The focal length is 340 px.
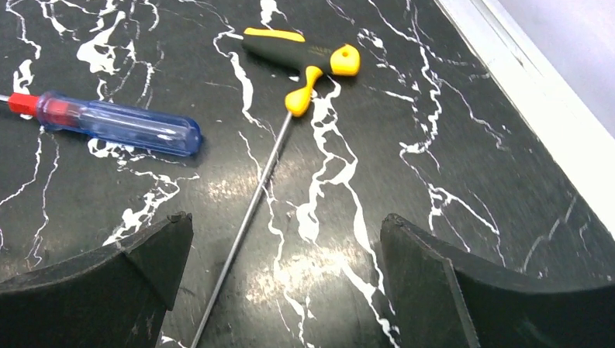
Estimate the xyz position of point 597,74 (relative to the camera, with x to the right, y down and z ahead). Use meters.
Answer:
(0.185, -0.064, 0.217)

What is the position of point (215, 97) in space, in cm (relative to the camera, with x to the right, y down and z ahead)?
(-6.0, -4.9, 21.6)

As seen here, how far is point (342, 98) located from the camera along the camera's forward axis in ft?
0.692

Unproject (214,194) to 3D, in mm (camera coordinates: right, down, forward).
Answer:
(-53, 11, 189)

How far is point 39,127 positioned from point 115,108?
0.066m

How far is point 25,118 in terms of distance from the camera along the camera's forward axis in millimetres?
216

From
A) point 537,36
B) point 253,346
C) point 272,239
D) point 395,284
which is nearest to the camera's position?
point 395,284

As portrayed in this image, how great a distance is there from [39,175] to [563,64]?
0.349 meters

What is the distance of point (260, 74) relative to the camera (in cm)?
22.2

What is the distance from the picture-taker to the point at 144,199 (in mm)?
190

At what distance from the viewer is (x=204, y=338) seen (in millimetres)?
159

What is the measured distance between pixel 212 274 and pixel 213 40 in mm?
160

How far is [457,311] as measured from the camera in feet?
0.255

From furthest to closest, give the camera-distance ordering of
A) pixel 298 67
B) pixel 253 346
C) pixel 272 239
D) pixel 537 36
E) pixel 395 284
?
1. pixel 537 36
2. pixel 298 67
3. pixel 272 239
4. pixel 253 346
5. pixel 395 284

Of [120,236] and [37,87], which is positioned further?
[37,87]

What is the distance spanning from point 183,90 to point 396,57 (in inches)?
5.56

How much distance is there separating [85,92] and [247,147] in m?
0.122

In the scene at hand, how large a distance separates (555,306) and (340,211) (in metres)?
0.134

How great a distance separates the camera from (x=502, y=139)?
0.195m

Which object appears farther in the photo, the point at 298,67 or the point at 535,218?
the point at 298,67

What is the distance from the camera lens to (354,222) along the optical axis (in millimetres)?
180

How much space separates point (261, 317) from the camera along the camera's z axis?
0.531 ft

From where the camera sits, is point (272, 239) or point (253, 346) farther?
point (272, 239)
